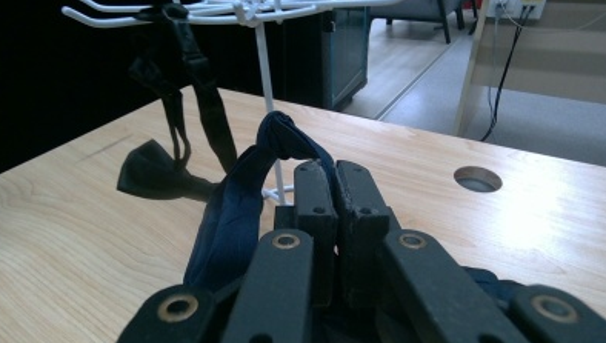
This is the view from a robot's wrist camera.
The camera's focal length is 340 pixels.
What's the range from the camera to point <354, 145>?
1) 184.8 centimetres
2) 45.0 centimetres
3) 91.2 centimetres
2)
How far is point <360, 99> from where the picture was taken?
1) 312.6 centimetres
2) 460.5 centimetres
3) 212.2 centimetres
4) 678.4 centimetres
3)
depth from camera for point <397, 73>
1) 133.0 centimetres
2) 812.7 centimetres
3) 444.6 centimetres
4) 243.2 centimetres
4)
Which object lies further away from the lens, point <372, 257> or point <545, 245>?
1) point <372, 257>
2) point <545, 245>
2)
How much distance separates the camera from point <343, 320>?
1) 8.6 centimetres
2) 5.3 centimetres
1)
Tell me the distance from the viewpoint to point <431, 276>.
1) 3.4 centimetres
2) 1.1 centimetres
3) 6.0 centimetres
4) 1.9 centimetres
3)
